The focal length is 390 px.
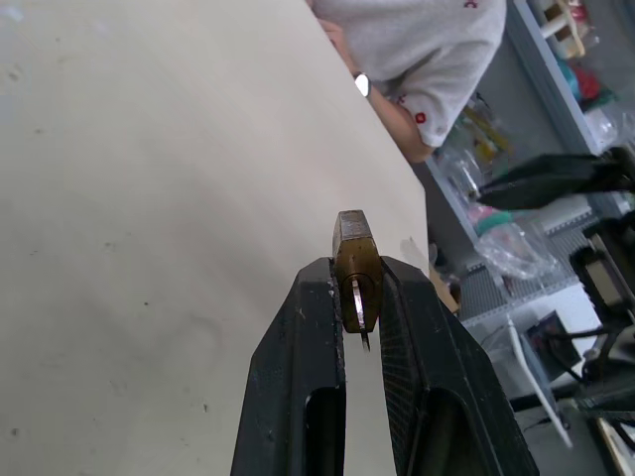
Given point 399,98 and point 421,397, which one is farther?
point 399,98

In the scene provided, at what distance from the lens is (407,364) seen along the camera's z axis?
0.064 metres

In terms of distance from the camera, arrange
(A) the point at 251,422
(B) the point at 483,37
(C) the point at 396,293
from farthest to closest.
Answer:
(B) the point at 483,37, (C) the point at 396,293, (A) the point at 251,422

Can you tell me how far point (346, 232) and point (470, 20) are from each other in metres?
0.694

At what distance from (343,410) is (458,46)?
2.433 feet

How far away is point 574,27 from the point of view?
1.159m

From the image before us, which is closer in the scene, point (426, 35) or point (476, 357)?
point (476, 357)

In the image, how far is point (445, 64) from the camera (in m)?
0.683

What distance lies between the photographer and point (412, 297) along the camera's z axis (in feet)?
0.245

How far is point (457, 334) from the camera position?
0.070 m

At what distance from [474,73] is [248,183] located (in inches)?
25.75

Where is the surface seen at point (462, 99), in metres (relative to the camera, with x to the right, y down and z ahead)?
(0.271, -0.262, 0.720)

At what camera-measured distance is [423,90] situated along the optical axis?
71.7 centimetres

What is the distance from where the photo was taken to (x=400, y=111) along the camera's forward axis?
73.3cm

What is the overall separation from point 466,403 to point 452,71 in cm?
74.3

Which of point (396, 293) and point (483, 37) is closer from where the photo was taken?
point (396, 293)

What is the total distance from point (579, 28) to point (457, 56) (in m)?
0.827

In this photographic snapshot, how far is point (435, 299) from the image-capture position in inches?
2.94

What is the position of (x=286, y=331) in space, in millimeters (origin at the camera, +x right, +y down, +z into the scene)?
(-6, 17, 72)

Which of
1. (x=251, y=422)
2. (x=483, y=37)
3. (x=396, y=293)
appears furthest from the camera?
(x=483, y=37)

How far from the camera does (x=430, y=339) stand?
0.216 feet

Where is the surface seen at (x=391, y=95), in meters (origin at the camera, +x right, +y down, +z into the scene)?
(0.146, -0.284, 0.761)
